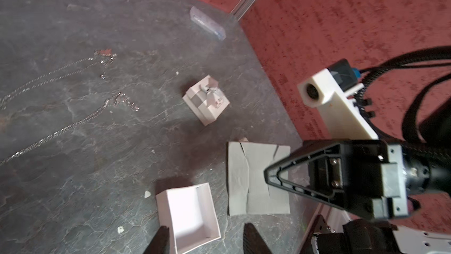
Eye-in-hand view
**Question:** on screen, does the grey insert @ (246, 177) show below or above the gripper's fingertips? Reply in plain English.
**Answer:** The grey insert @ (246, 177) appears above the gripper's fingertips in the photo.

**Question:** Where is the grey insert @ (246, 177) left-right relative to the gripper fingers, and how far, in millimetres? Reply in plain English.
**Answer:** To line the gripper up with the grey insert @ (246, 177), it needs to move 42 millimetres right.

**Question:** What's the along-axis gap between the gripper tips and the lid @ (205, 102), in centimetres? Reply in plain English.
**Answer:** The axial distance from the jaws to the lid @ (205, 102) is 26.8 centimetres.

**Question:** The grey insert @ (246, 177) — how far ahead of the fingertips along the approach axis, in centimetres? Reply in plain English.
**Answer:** In the gripper's forward direction, the gap from the tips to the grey insert @ (246, 177) measures 8.9 centimetres.

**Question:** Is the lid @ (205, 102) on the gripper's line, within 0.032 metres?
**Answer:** yes

